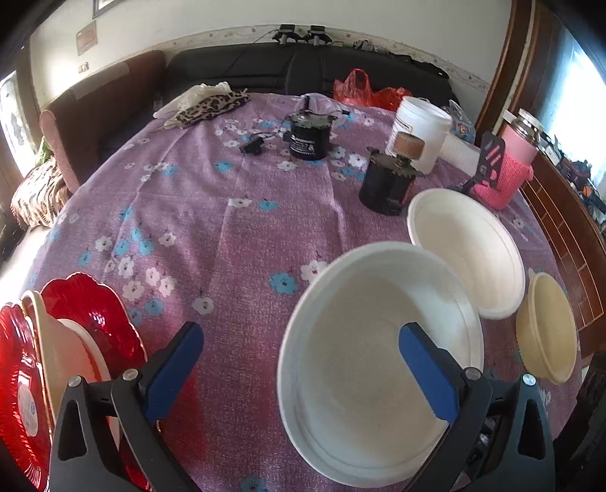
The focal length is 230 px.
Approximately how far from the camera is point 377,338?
0.16 meters

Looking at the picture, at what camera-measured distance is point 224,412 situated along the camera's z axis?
0.433 ft

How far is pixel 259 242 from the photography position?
219 mm

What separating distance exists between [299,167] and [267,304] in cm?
19.3

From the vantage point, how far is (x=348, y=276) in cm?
13.3

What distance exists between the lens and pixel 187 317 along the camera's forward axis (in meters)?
0.17

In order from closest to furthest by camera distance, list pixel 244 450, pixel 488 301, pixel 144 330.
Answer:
pixel 244 450 < pixel 144 330 < pixel 488 301

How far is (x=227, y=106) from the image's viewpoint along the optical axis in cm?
39.6

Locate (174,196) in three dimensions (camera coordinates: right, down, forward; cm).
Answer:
(-15.4, -7.2, 24.8)

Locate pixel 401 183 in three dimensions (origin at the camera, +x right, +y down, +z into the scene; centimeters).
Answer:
(10.5, -7.6, 22.0)

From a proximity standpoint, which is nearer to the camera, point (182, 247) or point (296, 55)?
point (182, 247)

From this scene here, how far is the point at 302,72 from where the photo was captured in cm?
96.1

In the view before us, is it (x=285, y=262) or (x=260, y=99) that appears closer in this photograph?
(x=285, y=262)

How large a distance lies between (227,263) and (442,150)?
44.3 cm

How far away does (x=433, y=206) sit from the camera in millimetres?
216

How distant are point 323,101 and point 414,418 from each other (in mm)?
392

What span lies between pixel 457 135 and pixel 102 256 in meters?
1.29

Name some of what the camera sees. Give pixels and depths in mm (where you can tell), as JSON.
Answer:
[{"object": "cream plate", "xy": [57, 352]}, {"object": "cream bowl", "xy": [548, 329]}, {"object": "cable", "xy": [253, 145]}, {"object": "cork lid", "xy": [408, 146], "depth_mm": 206}, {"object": "white tub", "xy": [420, 129], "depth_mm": 257}, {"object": "phone stand", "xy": [488, 159], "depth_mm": 232}]
